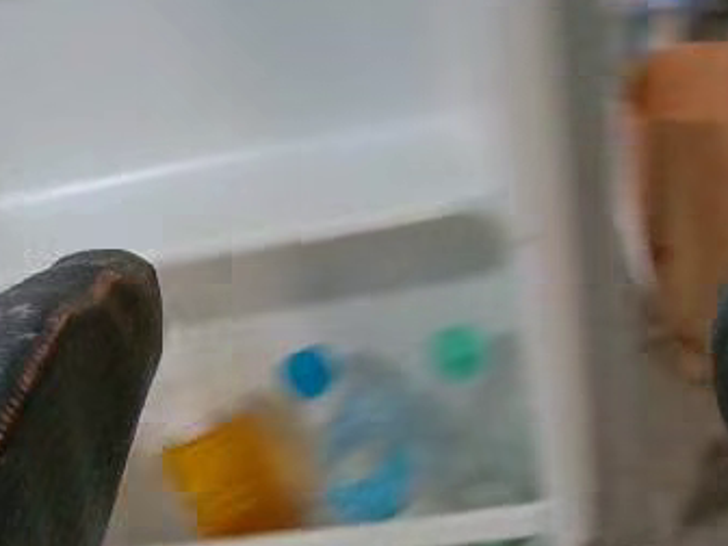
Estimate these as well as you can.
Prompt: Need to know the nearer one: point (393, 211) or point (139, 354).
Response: Point (139, 354)

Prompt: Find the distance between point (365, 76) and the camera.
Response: 40.1 cm

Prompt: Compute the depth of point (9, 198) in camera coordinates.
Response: 45.8 cm

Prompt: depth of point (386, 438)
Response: 53.5 cm

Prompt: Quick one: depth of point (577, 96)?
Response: 41.2 cm

